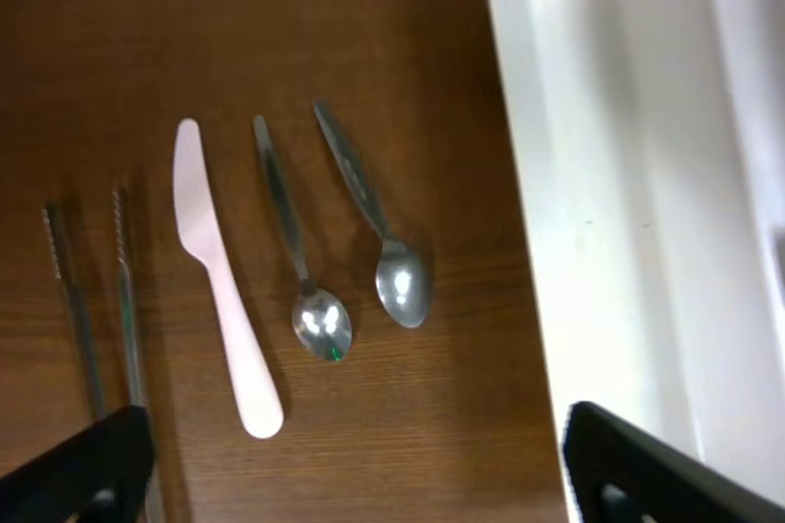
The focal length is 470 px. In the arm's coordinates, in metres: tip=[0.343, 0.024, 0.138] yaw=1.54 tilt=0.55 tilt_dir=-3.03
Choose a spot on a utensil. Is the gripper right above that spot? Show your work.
Utensil: pixel (196, 220)
Going straight down, the gripper lands at: (385, 354)
Error right in the picture: about -0.101 m
Error up in the picture: about 0.070 m
Picture right, in the arm's axes = (cos(yaw), sin(yaw)) = (cos(1.54), sin(1.54)) = (0.031, 1.000)
Picture up, in the arm's axes = (-sin(yaw), cos(yaw)) = (-1.000, 0.031)
Move = error right * picture right + error up * picture up = -0.101 * (0.031, 1.000) + 0.070 * (-1.000, 0.031) = (-0.073, -0.099) m
New position = tip + move = (0.343, 0.024) + (-0.073, -0.099) = (0.270, -0.075) m
Length of the move = sqrt((-0.073)^2 + (-0.099)^2) = 0.123 m
Lined up (within 0.02 m)? 0.123 >= 0.02, so no
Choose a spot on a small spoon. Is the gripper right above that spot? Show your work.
Small spoon: pixel (320, 314)
Going straight down, the gripper lands at: (385, 354)
Error right in the picture: about -0.033 m
Error up in the picture: about 0.020 m
Picture right, in the arm's axes = (cos(yaw), sin(yaw)) = (cos(1.54), sin(1.54)) = (0.031, 1.000)
Picture up, in the arm's axes = (-sin(yaw), cos(yaw)) = (-1.000, 0.031)
Move = error right * picture right + error up * picture up = -0.033 * (0.031, 1.000) + 0.020 * (-1.000, 0.031) = (-0.021, -0.032) m
New position = tip + move = (0.343, 0.024) + (-0.021, -0.032) = (0.322, -0.008) m
Length of the move = sqrt((-0.021)^2 + (-0.032)^2) = 0.038 m
Lined up (within 0.02 m)? 0.038 >= 0.02, so no
